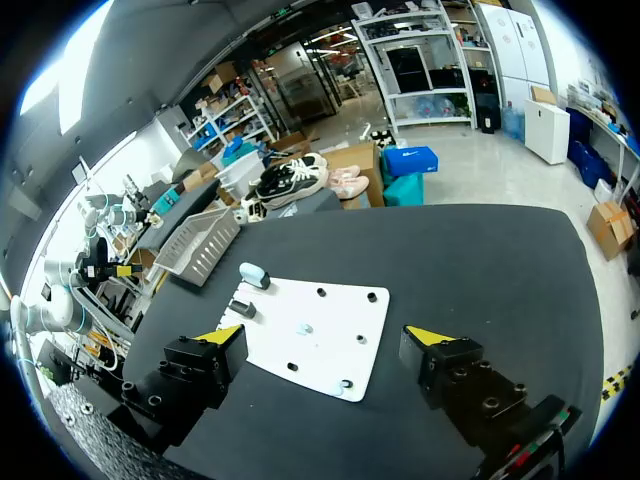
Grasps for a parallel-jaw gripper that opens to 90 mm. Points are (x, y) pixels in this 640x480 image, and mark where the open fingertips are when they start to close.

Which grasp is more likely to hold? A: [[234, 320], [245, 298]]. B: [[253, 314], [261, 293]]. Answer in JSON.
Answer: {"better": "A", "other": "finger_hits_object"}

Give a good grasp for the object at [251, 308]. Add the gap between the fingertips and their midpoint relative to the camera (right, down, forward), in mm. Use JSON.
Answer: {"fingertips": [[243, 325], [251, 298]], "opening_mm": 55, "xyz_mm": [-137, 108, 346]}

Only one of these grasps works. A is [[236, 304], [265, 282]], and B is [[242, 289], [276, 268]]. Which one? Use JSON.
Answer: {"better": "B", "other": "finger_hits_object"}

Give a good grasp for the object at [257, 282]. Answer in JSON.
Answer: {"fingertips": [[251, 288], [264, 269]]}

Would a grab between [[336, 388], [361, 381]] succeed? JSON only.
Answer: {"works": true}

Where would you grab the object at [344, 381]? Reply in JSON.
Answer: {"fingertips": [[346, 398], [350, 371]]}

